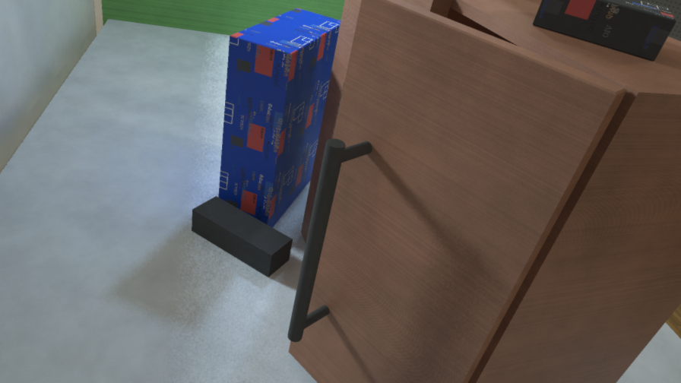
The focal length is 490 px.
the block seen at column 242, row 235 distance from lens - 51.1 cm
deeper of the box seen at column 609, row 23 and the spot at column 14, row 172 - The spot at column 14, row 172
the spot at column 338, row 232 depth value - 34.1 cm
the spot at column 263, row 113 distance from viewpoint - 48.8 cm
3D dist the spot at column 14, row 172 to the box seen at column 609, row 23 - 61.9 cm
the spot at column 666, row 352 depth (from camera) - 53.4 cm
